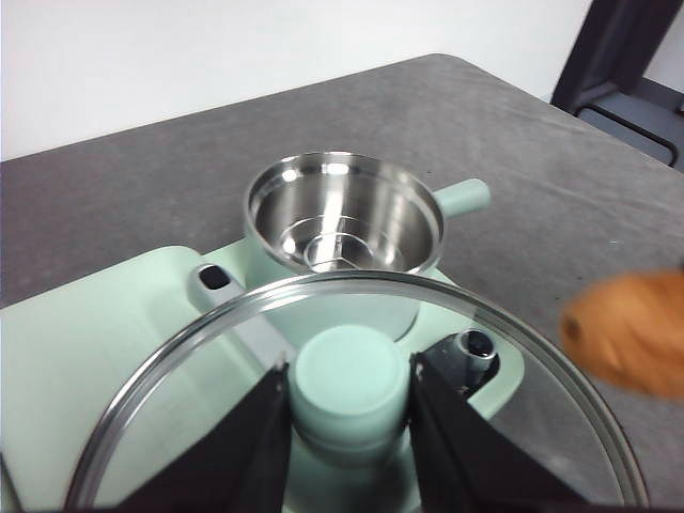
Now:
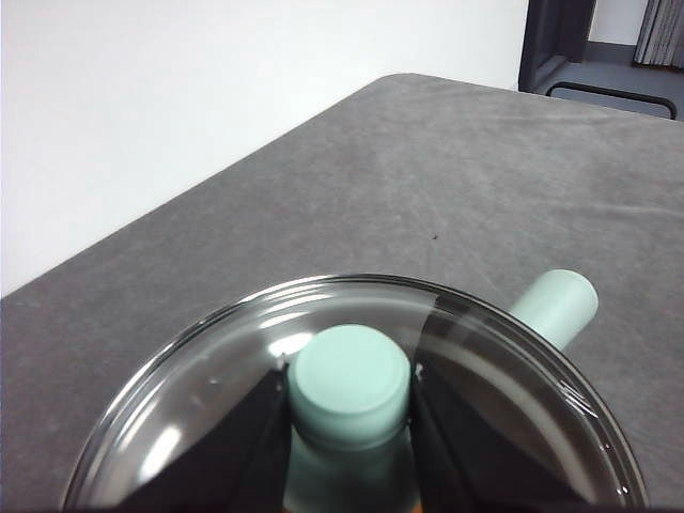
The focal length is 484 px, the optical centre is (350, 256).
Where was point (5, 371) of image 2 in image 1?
[142, 166]
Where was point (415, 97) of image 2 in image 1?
[452, 76]
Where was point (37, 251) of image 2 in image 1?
[167, 103]
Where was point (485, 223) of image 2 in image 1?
[465, 172]
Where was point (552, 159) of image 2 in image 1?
[529, 147]
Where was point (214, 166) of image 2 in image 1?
[291, 82]
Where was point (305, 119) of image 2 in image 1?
[364, 68]
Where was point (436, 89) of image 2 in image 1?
[471, 74]
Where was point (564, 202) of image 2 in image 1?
[523, 175]
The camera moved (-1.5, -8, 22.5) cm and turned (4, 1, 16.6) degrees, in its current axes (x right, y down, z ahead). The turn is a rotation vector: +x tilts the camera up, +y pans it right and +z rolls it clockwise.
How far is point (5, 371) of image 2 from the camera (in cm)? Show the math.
In image 1: (142, 166)
Lens distortion: small
Without the rotation = (142, 166) rotated by (-4, -1, -16.6) degrees = (121, 264)
Disparity in x = 121 - 5 = 116 px
Pixels from centre = 121 - 350 = -229 px
Depth = (focal length · move right - pixels from centre · move ahead) / disparity = (484 · (-1.5) - (-229) · 22.5) / 116 = (-726 - (-5152.5)) / 116 = 4426.5 / 116 = 38.2 cm
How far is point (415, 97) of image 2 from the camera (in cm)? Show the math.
In image 1: (452, 76)
Lens distortion: small
Without the rotation = (452, 76) rotated by (-4, -1, -16.6) degrees = (392, 94)
Disparity in x = 392 - 415 = -23 px
Pixels from centre = 392 - 350 = 42 px
Depth = (focal length · move right - pixels from centre · move ahead) / disparity = (484 · (-1.5) - 42 · 22.5) / (-23) = (-726 - 945) / (-23) = -1671 / (-23) = 72.7 cm
